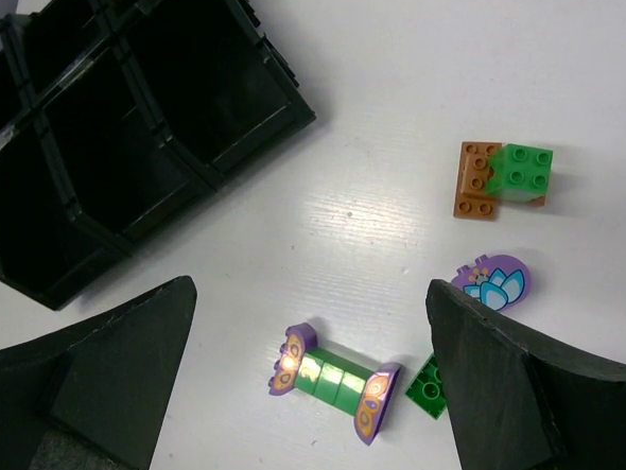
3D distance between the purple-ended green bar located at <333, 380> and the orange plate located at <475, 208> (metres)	0.18
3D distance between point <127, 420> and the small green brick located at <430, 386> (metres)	0.27
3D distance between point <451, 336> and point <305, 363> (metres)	0.25
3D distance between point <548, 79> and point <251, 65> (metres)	0.28
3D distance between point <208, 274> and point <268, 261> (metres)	0.07
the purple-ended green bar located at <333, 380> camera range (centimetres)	34
